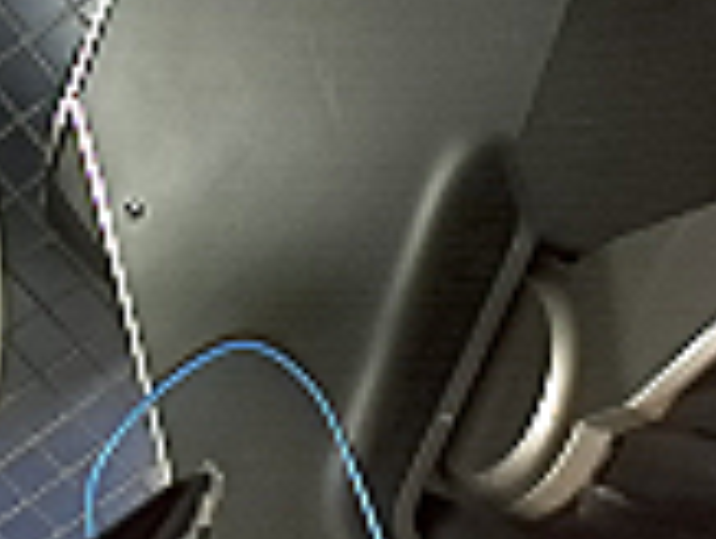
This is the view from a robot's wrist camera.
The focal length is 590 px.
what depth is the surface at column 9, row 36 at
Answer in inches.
20.4 inches

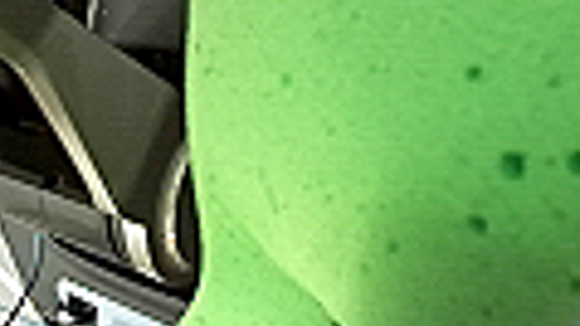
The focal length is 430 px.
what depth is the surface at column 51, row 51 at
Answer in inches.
7.3 inches

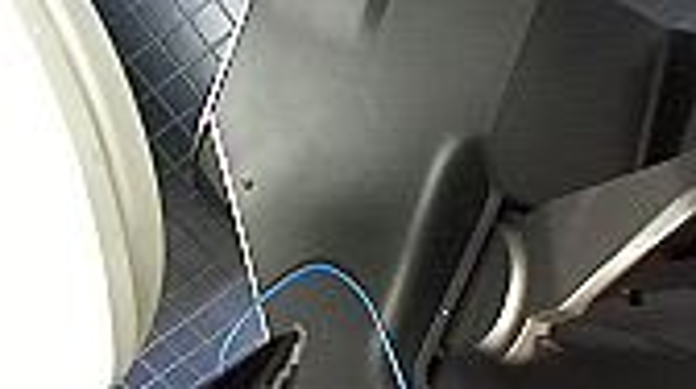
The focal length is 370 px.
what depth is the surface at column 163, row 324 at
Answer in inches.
25.3 inches

